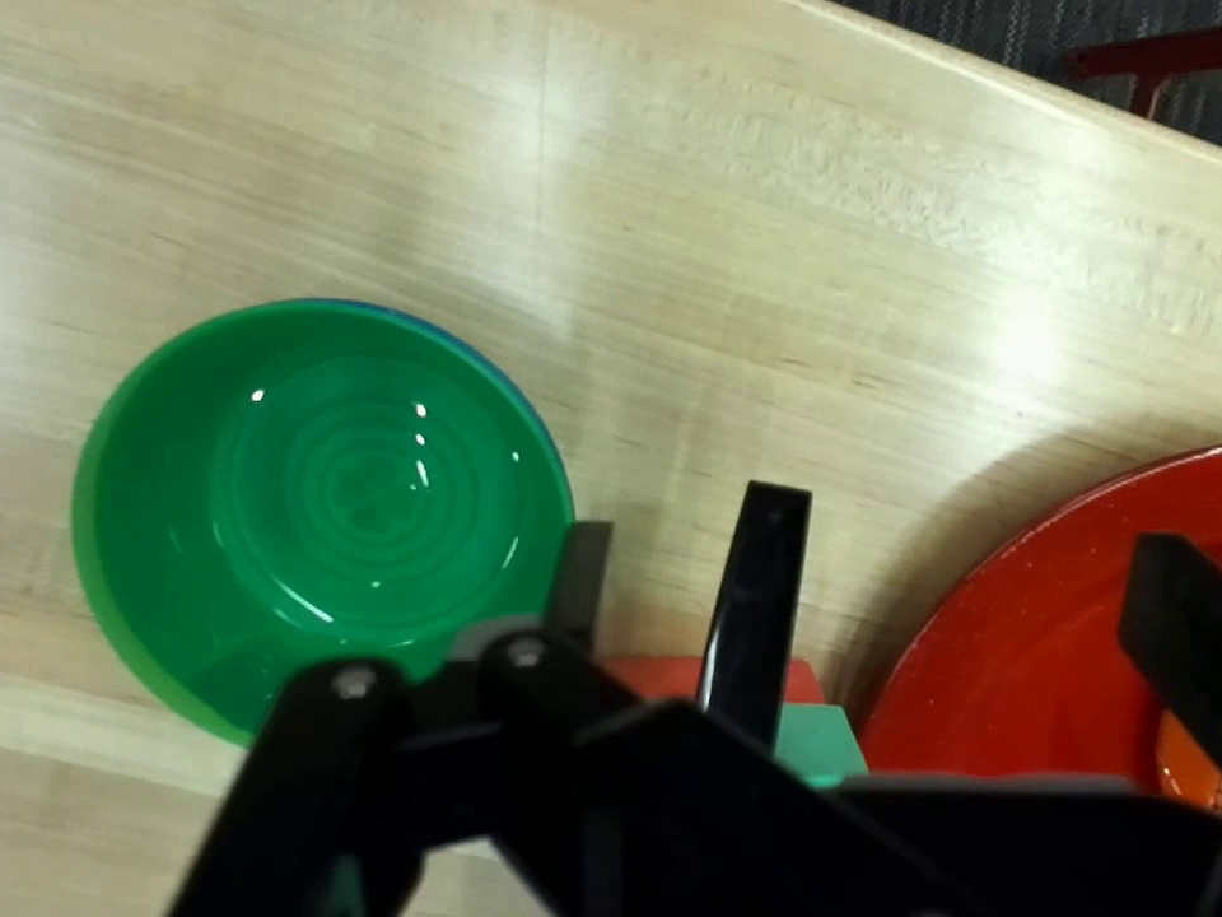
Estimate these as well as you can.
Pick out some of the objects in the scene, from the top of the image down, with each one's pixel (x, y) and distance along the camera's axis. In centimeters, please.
green bowl: [278, 489]; 26.8 cm
green block: [817, 743]; 25.1 cm

